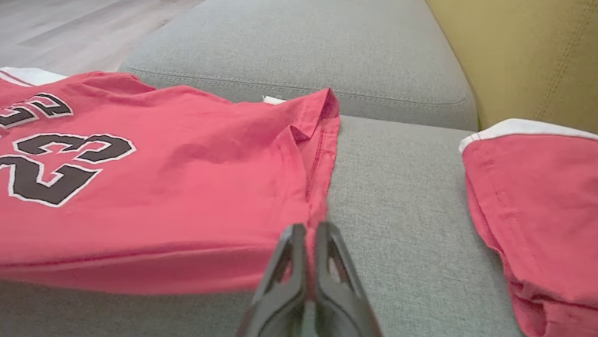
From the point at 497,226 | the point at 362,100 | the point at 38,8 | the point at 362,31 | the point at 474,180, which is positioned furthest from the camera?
the point at 38,8

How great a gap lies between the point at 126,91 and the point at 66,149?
0.11 m

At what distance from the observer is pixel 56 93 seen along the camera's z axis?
1.045ft

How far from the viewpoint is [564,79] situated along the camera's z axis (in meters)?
0.44

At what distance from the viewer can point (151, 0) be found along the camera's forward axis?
7.567 ft

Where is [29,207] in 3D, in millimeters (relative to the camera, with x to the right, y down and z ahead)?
(-141, 20, 197)

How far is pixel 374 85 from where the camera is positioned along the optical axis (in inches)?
20.88

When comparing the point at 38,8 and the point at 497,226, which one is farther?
the point at 38,8

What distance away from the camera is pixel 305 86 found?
533 mm

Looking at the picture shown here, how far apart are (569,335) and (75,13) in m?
2.41

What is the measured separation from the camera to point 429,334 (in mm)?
174

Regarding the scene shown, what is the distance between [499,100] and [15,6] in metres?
2.50

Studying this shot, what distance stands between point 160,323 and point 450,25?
89.0 centimetres

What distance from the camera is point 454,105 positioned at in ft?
1.74

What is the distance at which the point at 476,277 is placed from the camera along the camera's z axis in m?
0.21

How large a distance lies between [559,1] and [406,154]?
29.0 centimetres

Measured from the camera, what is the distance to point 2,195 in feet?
0.68

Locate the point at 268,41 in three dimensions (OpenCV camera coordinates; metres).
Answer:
(-0.047, -0.193, 0.601)

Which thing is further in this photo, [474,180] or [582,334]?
[474,180]

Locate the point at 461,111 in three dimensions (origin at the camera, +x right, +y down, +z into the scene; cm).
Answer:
(22.5, -7.8, 53.2)

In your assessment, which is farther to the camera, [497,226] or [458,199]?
[458,199]

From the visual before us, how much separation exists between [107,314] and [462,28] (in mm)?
790

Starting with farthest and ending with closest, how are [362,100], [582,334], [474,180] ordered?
1. [362,100]
2. [474,180]
3. [582,334]
